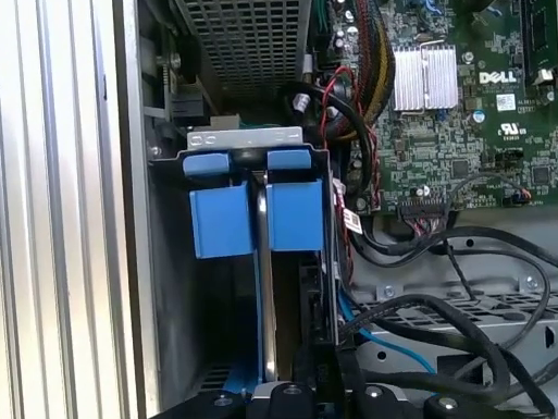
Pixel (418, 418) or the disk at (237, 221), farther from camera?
The disk at (237, 221)
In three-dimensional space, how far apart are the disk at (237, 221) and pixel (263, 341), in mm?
51 mm
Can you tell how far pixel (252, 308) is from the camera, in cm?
29.9 cm
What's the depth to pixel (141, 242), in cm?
15.5 cm
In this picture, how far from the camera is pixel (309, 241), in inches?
6.5 in
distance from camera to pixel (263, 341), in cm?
17.6 cm
